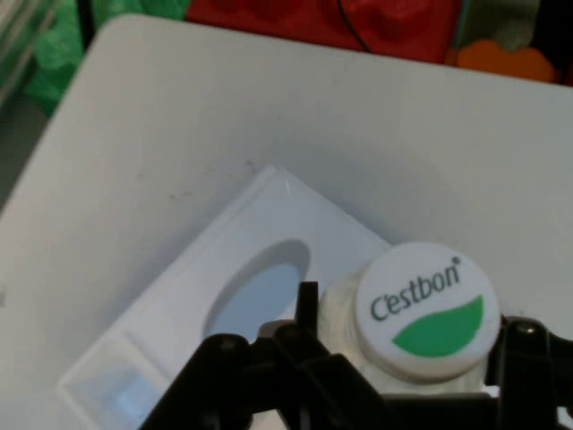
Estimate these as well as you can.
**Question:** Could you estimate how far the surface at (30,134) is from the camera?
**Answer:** Looks like 68.7 cm.

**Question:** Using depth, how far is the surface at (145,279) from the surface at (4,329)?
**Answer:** Roughly 11.6 cm.

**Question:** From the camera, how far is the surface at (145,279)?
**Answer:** Roughly 43.0 cm from the viewpoint.

